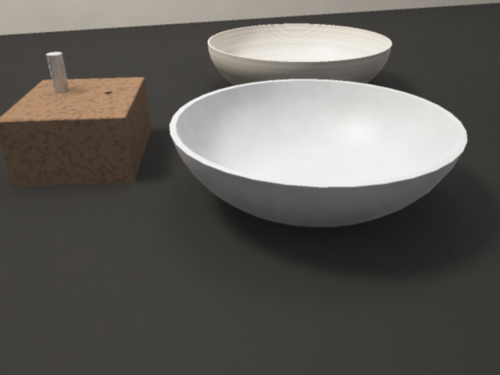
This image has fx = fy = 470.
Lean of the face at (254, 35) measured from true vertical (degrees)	13
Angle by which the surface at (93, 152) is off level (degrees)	90
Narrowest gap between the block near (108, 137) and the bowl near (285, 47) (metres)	0.075
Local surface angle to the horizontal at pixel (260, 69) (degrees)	78
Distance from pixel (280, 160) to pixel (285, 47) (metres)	0.237
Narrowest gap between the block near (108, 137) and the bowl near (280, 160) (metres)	0.029
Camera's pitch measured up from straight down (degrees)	61
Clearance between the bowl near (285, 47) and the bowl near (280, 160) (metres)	0.042
